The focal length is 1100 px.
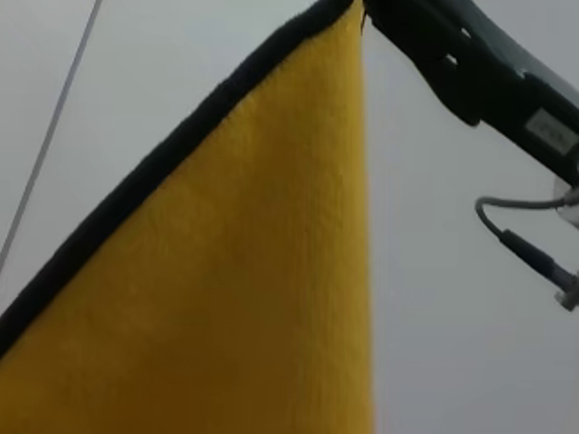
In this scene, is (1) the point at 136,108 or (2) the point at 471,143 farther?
(2) the point at 471,143

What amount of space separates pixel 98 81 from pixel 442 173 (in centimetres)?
43.6

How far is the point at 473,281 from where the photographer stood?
101.9 cm

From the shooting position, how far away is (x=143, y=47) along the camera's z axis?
81.0cm

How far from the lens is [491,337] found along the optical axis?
0.988m

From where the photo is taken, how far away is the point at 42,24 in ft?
2.299

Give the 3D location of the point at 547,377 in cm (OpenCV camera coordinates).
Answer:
(22.0, 13.7, 95.4)

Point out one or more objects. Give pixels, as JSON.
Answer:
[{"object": "towel", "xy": [197, 350]}]

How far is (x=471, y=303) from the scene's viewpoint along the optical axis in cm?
101.0

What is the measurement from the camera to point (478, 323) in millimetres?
998

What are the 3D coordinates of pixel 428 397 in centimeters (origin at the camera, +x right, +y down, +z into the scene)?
(12.2, 15.9, 98.2)

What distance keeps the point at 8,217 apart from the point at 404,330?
0.454m

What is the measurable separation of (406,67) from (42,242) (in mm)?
561

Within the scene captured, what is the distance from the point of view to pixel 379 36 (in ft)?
3.918

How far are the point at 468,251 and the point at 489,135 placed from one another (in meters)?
0.125

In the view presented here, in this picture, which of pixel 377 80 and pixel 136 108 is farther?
pixel 377 80

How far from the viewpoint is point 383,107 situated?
3.755 feet
